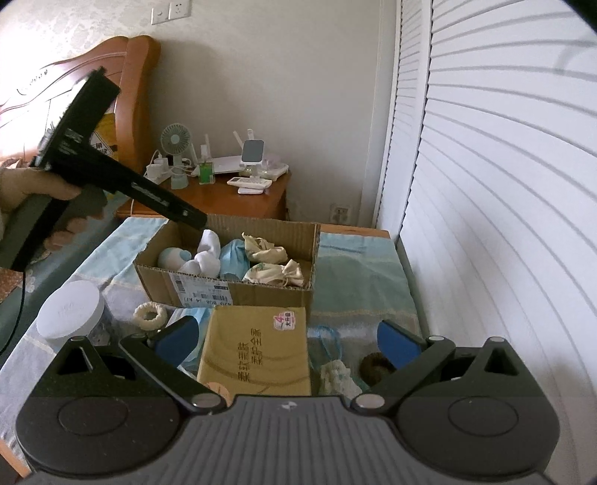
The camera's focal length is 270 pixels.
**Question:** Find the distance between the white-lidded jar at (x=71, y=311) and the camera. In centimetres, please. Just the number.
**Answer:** 24.2

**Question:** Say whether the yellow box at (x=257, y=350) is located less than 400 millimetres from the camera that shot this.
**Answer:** Yes.

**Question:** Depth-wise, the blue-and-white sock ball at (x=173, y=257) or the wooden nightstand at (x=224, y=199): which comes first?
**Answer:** blue-and-white sock ball

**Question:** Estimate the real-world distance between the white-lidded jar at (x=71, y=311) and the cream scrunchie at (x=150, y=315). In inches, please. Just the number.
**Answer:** 4.5

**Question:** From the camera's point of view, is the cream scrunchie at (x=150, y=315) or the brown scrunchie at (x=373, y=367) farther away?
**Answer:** cream scrunchie

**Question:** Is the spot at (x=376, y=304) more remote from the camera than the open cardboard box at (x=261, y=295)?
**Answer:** Yes.

